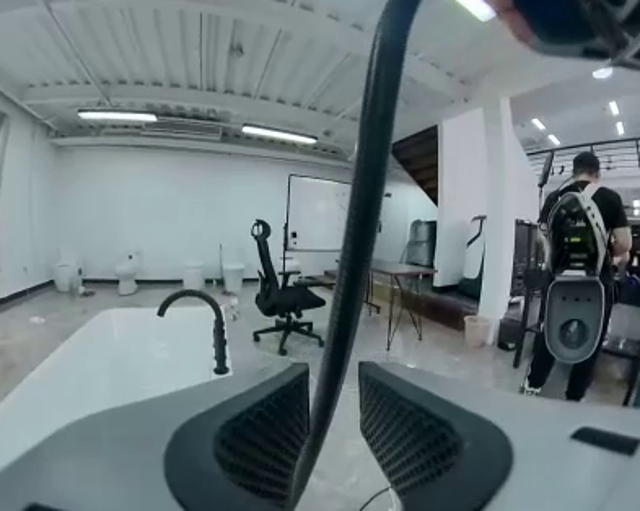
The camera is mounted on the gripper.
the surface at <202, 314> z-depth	4.6 feet
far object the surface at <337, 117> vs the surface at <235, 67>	The surface at <337, 117>
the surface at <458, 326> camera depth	8.2 feet
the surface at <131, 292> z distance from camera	11.4 feet
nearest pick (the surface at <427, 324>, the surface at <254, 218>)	The surface at <427, 324>
